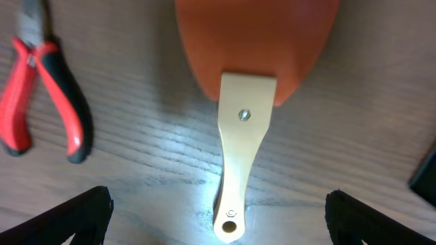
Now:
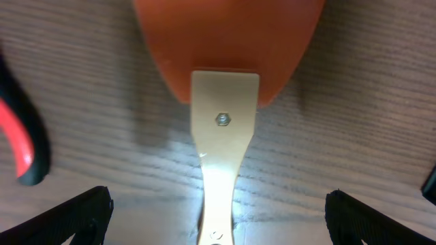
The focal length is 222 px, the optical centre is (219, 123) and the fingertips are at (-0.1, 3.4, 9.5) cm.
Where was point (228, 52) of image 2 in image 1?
[252, 59]
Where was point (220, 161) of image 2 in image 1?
[239, 151]
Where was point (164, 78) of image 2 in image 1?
[198, 78]
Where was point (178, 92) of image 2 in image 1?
[208, 90]
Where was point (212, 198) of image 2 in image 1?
[230, 183]
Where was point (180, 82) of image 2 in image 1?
[211, 81]
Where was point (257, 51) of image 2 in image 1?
[276, 59]
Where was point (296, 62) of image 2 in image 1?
[308, 69]
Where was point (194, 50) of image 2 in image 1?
[224, 56]
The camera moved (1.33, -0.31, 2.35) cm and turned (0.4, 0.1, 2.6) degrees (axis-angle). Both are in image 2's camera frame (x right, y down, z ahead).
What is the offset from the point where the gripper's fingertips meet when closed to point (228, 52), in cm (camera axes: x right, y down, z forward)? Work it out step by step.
Match in image 1: (252, 59)
Lens distortion: small
Without the rotation = (252, 59) rotated by (-0.4, -0.1, -2.6) degrees = (249, 59)
Parallax in x = 249 - 228 = 21 px
Pixels from centre = 249 - 219 = 30 px
Depth = (focal length * move right - pixels from centre * move ahead) / parallax = (222 * 1.33 - 30 * 2.35) / 21 = (295.26 - 70.5) / 21 = 224.76 / 21 = 10.7 cm
Right of the camera = (x - centre x) * depth / focal length = (228 - 219) * 10.7 / 222 = 0.4 cm
Down from the camera = (y - centre y) * depth / focal length = (52 - 123) * 10.7 / 222 = -3.4 cm
Offset = (right, down, depth) - fingertips = (0.4, -3.4, 10.7) - (-0.1, 3.4, 9.5) = (0.5, -6.8, 1.2) cm
If I closed now, would that point be between the fingertips? no
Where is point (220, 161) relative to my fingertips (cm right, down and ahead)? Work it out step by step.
Match in image 1: (239, 151)
Lens distortion: small
Without the rotation = (239, 151) rotated by (-0.4, -0.1, -2.6) degrees = (240, 152)
Parallax in x = 240 - 220 = 20 px
Pixels from centre = 240 - 219 = 21 px
Depth = (focal length * move right - pixels from centre * move ahead) / parallax = (222 * 1.33 - 21 * 2.35) / 20 = (295.26 - 49.35) / 20 = 245.91 / 20 = 12.3 cm
Right of the camera = (x - centre x) * depth / focal length = (220 - 219) * 12.3 / 222 = 0.1 cm
Down from the camera = (y - centre y) * depth / focal length = (161 - 123) * 12.3 / 222 = 2.1 cm
Offset = (right, down, depth) - fingertips = (0.1, 2.1, 12.3) - (-0.1, 3.4, 9.5) = (0.2, -1.3, 2.8) cm
If I closed now, would that point be between the fingertips? no
